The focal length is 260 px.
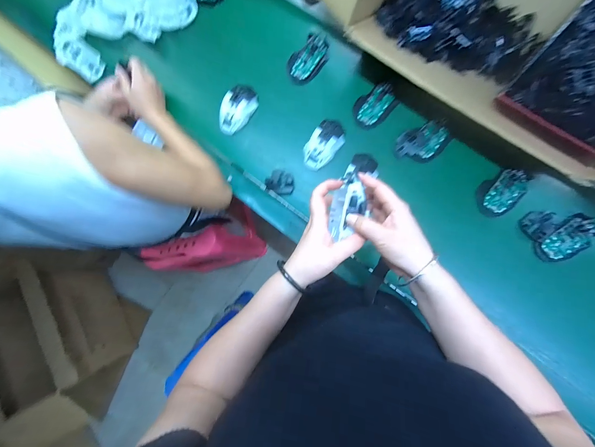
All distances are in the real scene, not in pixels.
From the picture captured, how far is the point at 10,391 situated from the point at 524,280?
199.5 cm

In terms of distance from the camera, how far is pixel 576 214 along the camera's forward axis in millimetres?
506

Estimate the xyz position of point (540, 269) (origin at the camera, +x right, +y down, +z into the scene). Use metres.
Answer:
(0.492, 0.094, 0.517)

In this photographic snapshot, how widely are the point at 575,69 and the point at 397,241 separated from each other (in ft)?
1.458

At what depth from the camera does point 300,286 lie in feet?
1.055

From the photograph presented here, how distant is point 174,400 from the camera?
0.991 feet

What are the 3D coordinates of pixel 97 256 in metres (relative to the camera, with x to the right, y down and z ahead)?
(-0.953, 0.159, 1.219)

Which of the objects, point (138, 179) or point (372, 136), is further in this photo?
point (372, 136)

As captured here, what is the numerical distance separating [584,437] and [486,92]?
534 mm

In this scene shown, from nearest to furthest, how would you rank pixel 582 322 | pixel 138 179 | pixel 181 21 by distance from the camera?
1. pixel 138 179
2. pixel 582 322
3. pixel 181 21

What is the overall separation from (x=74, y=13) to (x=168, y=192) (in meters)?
0.598

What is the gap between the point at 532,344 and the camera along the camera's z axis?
507mm

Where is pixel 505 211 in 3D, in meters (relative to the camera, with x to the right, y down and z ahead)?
(0.429, -0.024, 0.528)

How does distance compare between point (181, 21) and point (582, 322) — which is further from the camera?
point (181, 21)

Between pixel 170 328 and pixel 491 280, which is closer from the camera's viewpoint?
pixel 491 280

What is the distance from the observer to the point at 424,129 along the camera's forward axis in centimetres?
55.2

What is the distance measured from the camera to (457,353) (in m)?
0.289

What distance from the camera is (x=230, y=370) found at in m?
0.317

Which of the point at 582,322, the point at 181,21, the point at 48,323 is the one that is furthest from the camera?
the point at 48,323

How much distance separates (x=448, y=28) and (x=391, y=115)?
173 millimetres

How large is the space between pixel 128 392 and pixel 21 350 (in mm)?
518

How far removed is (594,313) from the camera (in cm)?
50.2

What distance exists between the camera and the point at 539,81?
42.9 centimetres
